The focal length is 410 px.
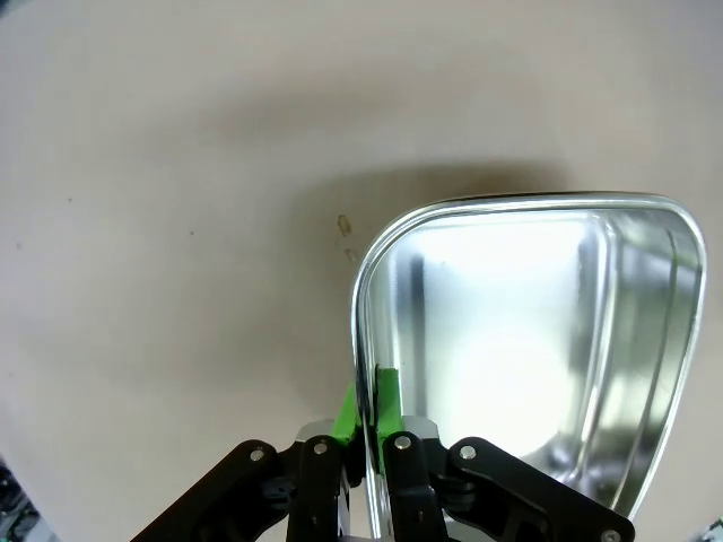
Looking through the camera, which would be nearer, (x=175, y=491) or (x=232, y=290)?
(x=232, y=290)

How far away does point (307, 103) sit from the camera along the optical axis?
0.561 ft

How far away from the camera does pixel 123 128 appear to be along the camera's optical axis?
0.168 m

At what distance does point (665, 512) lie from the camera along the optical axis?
0.278 metres

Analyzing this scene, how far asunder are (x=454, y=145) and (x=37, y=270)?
0.776 feet

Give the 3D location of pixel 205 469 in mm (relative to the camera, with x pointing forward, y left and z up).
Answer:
(223, 97, -119)

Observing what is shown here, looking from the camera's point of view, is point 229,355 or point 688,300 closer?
point 688,300

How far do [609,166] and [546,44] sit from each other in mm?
72

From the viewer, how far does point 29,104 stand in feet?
0.519

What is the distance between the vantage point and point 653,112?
17.7 centimetres

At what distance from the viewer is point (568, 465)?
207 millimetres

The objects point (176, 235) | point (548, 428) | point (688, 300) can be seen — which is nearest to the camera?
point (688, 300)

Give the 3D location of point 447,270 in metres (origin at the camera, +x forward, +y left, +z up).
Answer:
(0.183, -0.039, 0.003)

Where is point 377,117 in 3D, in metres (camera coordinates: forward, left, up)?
(0.174, -0.007, 0.071)

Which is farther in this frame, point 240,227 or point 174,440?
point 174,440

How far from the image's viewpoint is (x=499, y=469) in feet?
0.291

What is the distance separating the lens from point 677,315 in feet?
0.488

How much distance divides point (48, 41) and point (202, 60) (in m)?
0.104

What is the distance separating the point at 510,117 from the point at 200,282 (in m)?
0.170

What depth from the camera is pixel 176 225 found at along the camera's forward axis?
0.183m

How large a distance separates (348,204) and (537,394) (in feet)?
0.465

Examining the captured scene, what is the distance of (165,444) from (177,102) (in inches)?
7.64

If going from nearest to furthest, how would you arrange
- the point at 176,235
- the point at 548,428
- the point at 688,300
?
the point at 688,300 < the point at 176,235 < the point at 548,428
